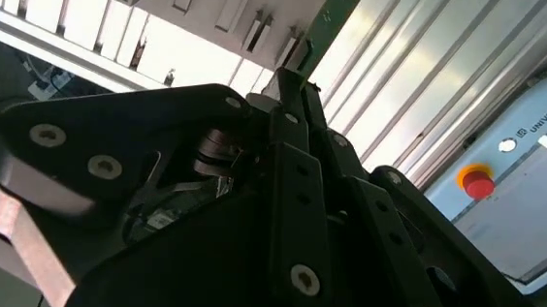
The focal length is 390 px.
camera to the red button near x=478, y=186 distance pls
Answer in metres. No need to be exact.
0.40 m.
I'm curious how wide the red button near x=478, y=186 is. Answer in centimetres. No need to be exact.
3 cm.
